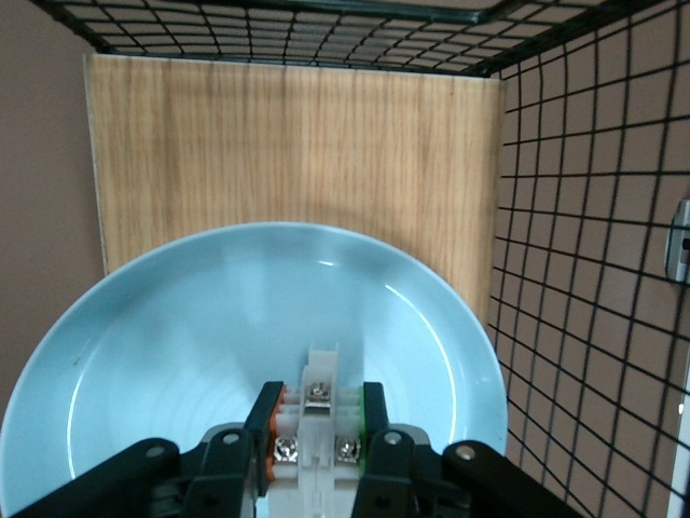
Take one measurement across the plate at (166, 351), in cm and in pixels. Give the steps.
True size ≈ 15.6 cm
Edge pixels: (17, 383), (479, 324)
Size in pixels = sqrt((479 - 17)^2 + (383 - 324)^2) = 466 px
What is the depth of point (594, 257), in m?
0.375
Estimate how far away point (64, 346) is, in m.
0.136
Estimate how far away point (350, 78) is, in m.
0.151
